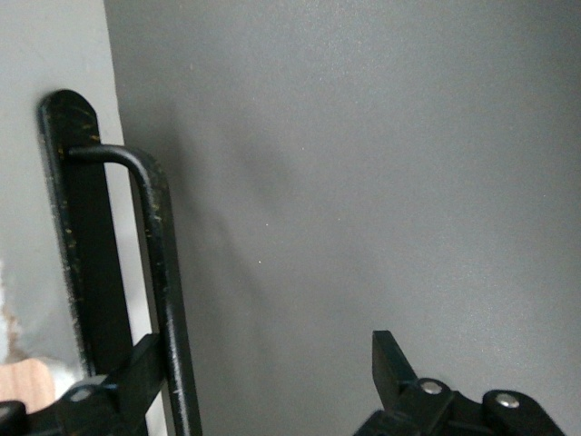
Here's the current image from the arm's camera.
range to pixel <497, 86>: 254 millimeters
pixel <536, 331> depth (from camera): 282 millimeters
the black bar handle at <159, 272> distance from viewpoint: 137 millimeters
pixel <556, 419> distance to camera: 293 millimeters
